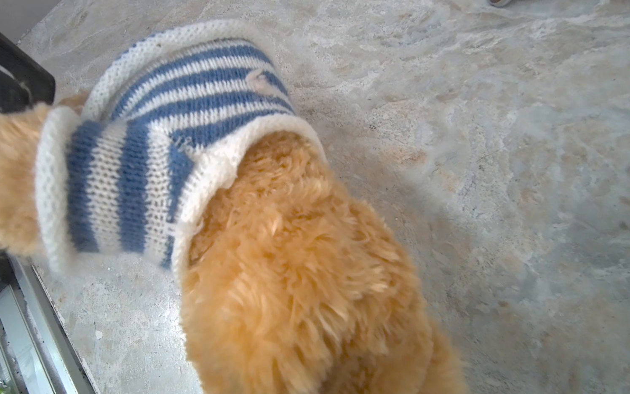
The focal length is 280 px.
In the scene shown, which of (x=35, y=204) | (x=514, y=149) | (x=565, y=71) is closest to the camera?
(x=35, y=204)

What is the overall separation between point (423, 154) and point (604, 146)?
0.12 meters

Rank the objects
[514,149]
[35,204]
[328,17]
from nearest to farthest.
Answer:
[35,204] → [514,149] → [328,17]

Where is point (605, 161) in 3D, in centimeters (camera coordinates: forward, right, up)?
(24.6, 20.5, 2.4)

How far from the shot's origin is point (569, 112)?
26.1cm

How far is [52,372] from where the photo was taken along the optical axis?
0.21 metres

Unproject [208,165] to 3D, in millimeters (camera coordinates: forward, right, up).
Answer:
(104, -42, 11)

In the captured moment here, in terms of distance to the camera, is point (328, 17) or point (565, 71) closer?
point (565, 71)

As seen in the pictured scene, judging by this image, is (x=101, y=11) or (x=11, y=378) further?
(x=101, y=11)

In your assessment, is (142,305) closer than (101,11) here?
Yes

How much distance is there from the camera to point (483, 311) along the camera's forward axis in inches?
8.41

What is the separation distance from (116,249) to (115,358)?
0.625ft

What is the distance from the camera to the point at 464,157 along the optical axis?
0.26 metres

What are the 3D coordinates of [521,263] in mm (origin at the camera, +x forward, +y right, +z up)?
(223, 141, -44)

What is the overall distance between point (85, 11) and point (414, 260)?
53.9 centimetres

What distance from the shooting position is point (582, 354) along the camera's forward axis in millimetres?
203

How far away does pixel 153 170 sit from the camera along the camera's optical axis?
0.300 ft

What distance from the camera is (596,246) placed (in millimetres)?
225

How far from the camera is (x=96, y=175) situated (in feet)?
0.28

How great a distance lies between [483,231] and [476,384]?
0.316 feet

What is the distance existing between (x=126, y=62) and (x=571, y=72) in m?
0.33

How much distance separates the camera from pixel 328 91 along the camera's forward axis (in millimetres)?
290

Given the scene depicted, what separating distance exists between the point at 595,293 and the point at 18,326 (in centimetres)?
46.8
